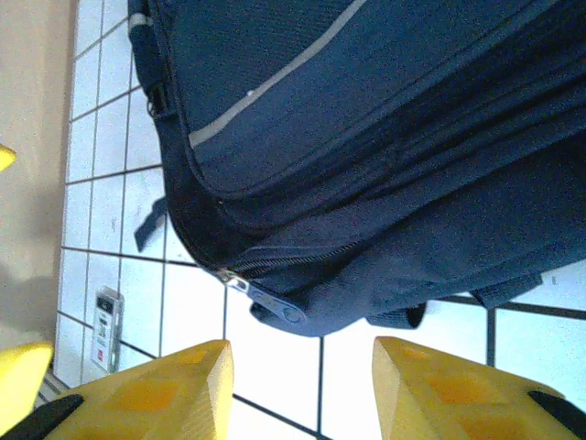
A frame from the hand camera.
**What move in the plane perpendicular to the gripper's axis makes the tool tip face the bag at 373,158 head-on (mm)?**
32 to the right; 28 up

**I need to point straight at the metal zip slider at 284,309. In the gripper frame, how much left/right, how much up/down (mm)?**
6 to the left; 34 down

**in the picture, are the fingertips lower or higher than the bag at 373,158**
Lower

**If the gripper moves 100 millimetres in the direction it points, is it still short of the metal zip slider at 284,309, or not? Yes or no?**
No

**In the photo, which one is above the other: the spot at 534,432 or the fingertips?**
The fingertips

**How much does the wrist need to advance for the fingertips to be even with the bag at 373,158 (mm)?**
85

